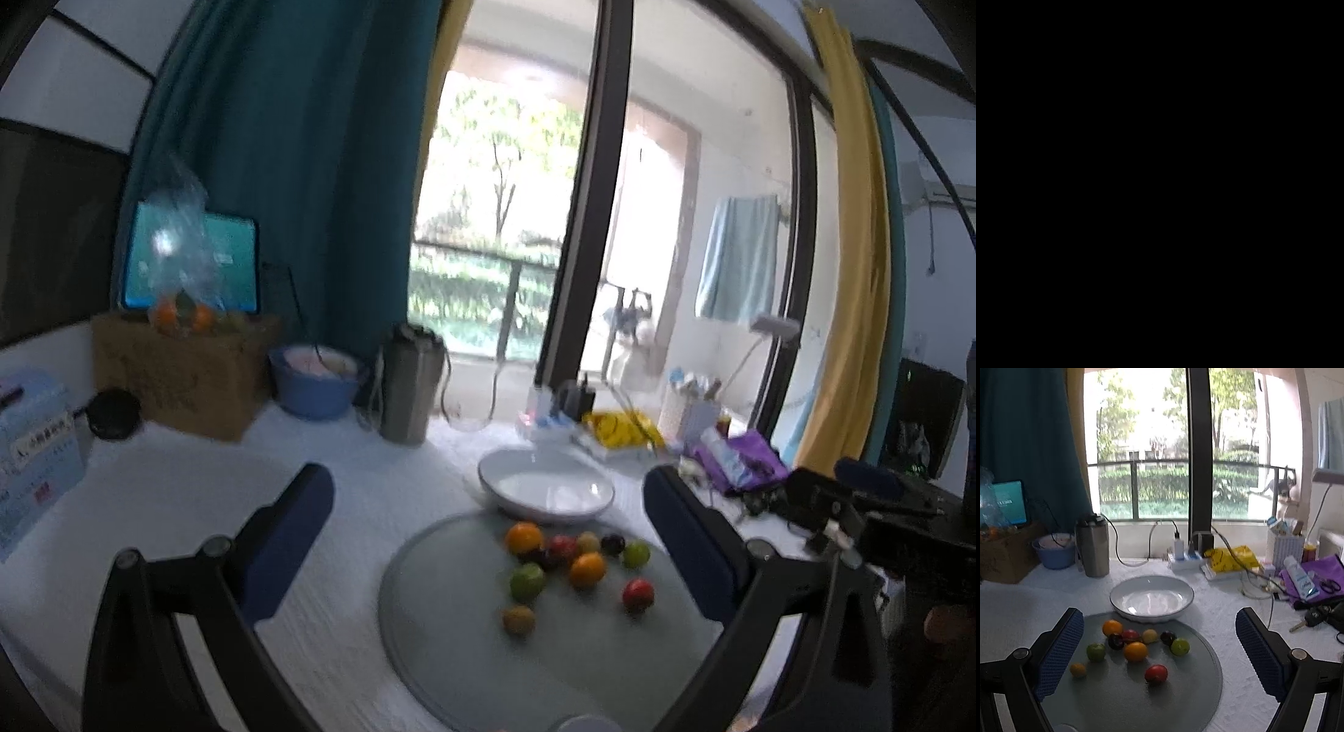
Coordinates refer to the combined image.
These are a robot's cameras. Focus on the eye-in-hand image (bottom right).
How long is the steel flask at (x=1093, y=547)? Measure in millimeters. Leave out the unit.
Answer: 178
